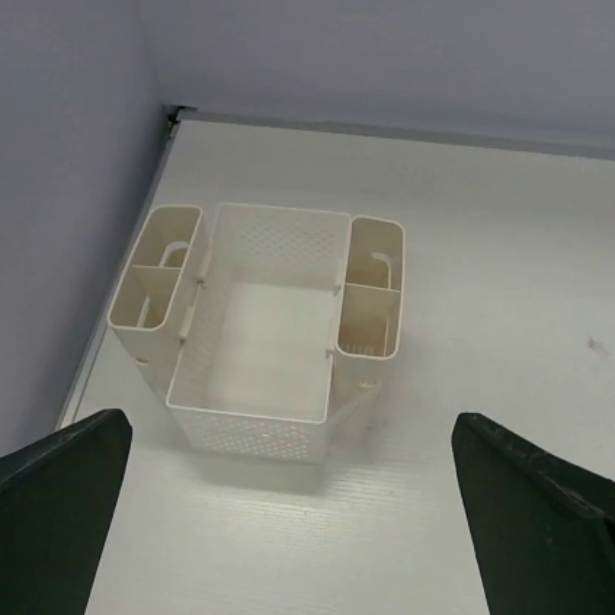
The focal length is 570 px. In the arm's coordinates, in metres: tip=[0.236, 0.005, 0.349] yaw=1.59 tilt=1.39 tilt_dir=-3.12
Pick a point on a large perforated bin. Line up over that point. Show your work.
Large perforated bin: at (246, 431)
Going straight down, the gripper lands at: (312, 588)
Error right in the picture ≈ -0.050 m
Error up in the picture ≈ 0.105 m
Picture right, in the arm's axes = (cos(yaw), sin(yaw)) = (cos(1.59), sin(1.59)) = (-0.019, 1.000)
Picture up, in the arm's axes = (-sin(yaw), cos(yaw)) = (-1.000, -0.019)
Move = error right · picture right + error up · picture up = -0.050 · (-0.019, 1.000) + 0.105 · (-1.000, -0.019) = (-0.104, -0.052) m
New position = tip + move = (0.236, 0.005) + (-0.104, -0.052) = (0.132, -0.047) m
Length of the move = √((-0.104)² + (-0.052)²) = 0.116 m
Lined up before moving (within 0.02 m)? 0.116 ≥ 0.02, so no
